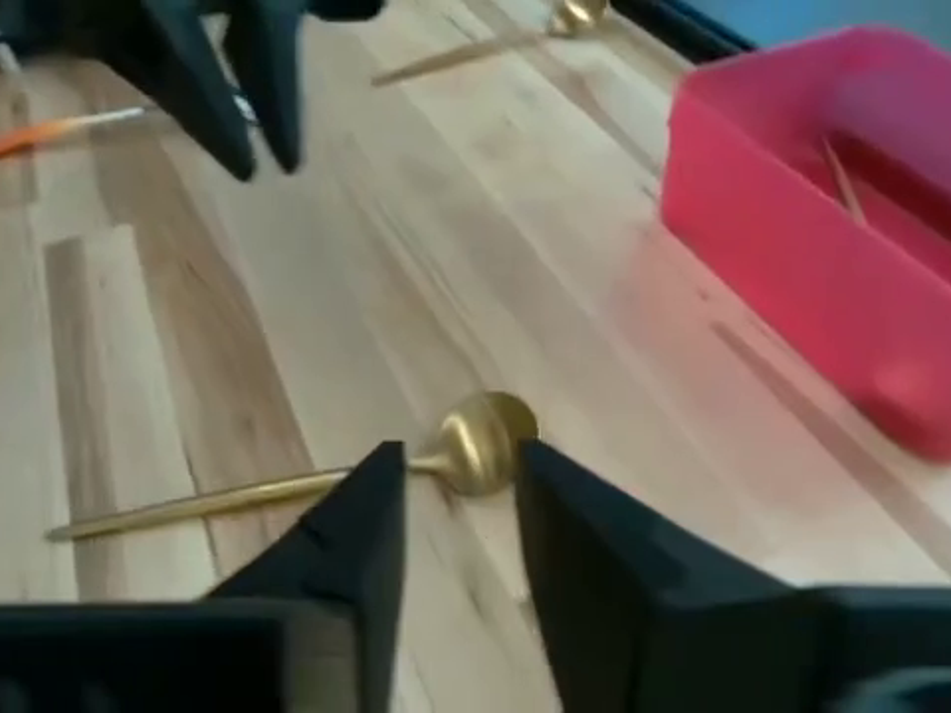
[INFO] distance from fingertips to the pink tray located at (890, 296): 18.9 cm
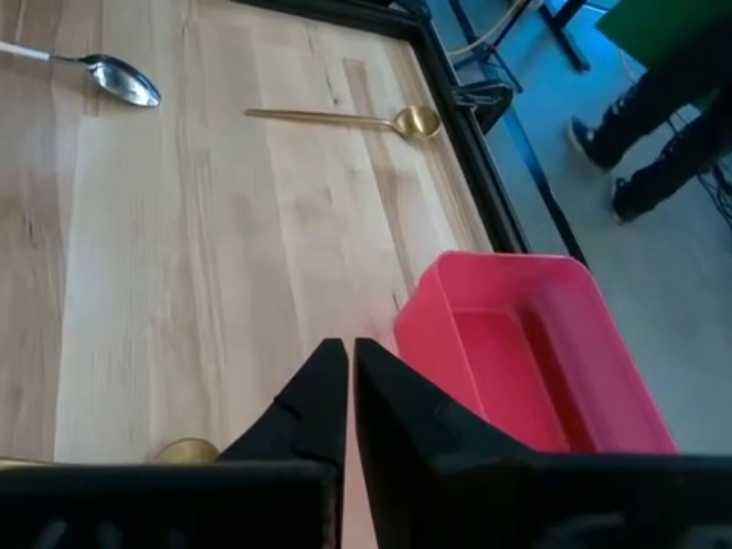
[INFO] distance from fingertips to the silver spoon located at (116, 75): 32.5 cm
